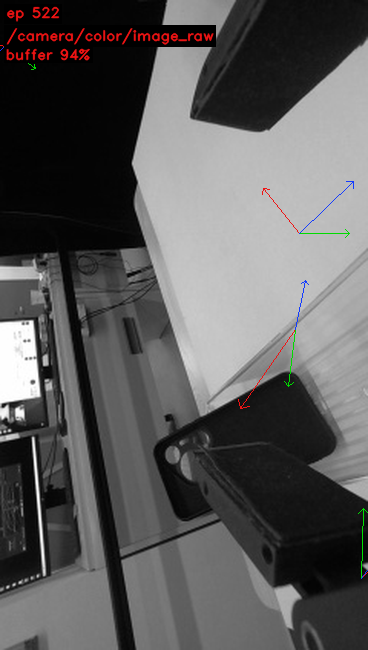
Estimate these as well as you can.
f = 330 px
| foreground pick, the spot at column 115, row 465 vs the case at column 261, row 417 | The case at column 261, row 417. |
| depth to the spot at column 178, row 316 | 62 cm. |
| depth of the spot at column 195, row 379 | 57 cm. |
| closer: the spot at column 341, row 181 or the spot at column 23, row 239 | The spot at column 341, row 181. |
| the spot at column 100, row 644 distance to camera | 104 cm. |
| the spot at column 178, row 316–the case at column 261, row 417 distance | 34 cm. |
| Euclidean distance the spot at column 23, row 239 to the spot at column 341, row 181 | 148 cm. |
